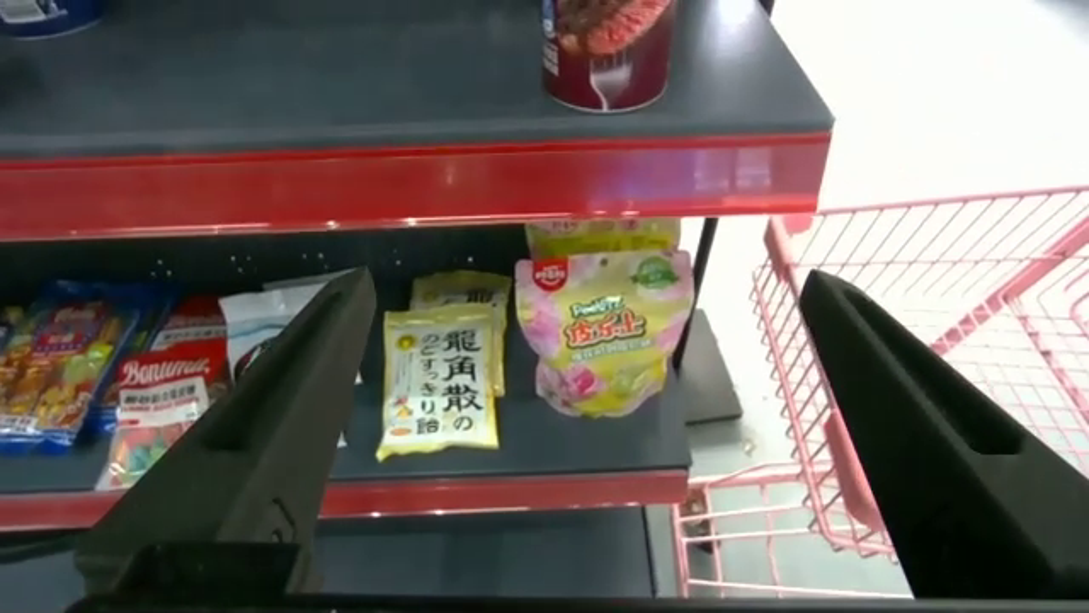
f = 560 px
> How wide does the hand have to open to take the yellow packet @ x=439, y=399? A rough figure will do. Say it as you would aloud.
Twelve centimetres.
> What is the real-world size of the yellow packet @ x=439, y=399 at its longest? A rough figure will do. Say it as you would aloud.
Seventeen centimetres.
